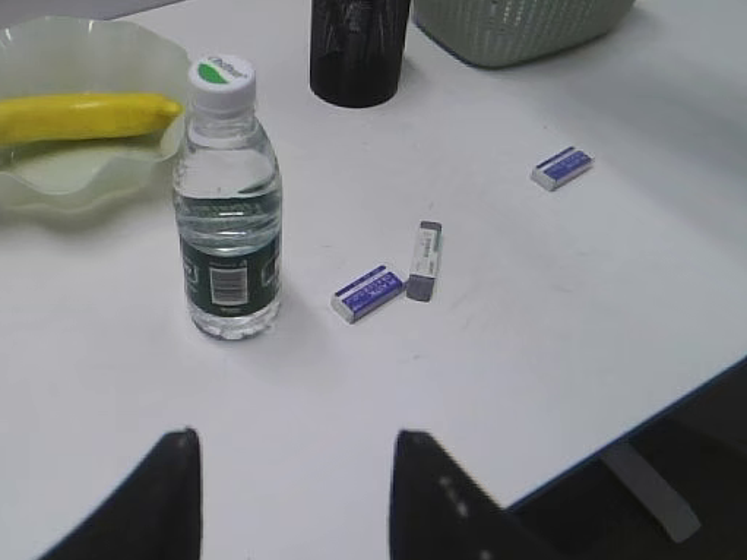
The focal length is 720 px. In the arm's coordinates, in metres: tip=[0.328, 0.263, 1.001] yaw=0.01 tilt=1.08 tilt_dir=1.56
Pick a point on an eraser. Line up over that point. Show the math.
Eraser: at (372, 290)
Spot straight below the gripper: below the image
Error right in the image ≈ 0.061 m
Error up in the image ≈ 0.245 m
Image right, in the arm's axes = (cos(yaw), sin(yaw)) = (cos(0.01), sin(0.01)) = (1.000, 0.010)
Image up, in the arm's axes = (-sin(yaw), cos(yaw)) = (-0.010, 1.000)
Move = error right * image right + error up * image up = 0.061 * (1.000, 0.010) + 0.245 * (-0.010, 1.000) = (0.059, 0.246) m
New position = tip + move = (0.328, 0.263) + (0.059, 0.246) = (0.387, 0.509) m
Length of the move = sqrt(0.059^2 + 0.246^2) = 0.253 m
Lined up before the move (within 0.02 m)? 0.253 >= 0.02, so no
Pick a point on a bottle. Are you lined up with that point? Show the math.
Bottle: at (225, 180)
Spot straight below the gripper: below the image
Error right in the image ≈ -0.027 m
Error up in the image ≈ 0.219 m
Image right, in the arm's axes = (cos(yaw), sin(yaw)) = (cos(0.01), sin(0.01)) = (1.000, 0.010)
Image up, in the arm's axes = (-sin(yaw), cos(yaw)) = (-0.010, 1.000)
Move = error right * image right + error up * image up = -0.027 * (1.000, 0.010) + 0.219 * (-0.010, 1.000) = (-0.029, 0.219) m
New position = tip + move = (0.328, 0.263) + (-0.029, 0.219) = (0.299, 0.482) m
Length of the move = sqrt((-0.029)^2 + 0.219^2) = 0.221 m
Lined up (within 0.02 m)? 0.221 >= 0.02, so no
